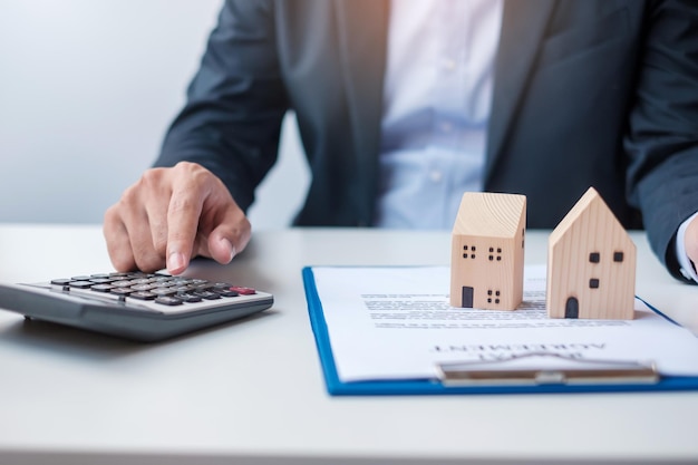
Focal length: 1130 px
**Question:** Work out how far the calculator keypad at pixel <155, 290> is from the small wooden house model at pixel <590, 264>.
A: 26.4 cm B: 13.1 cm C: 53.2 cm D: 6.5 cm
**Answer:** A

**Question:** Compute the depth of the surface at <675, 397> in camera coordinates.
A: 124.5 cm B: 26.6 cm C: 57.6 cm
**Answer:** C

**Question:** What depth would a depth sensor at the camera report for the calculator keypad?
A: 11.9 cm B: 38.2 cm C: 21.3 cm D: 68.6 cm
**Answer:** D

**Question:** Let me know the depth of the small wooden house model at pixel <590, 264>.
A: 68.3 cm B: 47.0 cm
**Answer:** A

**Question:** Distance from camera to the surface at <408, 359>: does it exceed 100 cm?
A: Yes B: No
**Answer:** B

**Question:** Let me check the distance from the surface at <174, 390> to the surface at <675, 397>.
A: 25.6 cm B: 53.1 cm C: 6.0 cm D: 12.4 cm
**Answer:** A

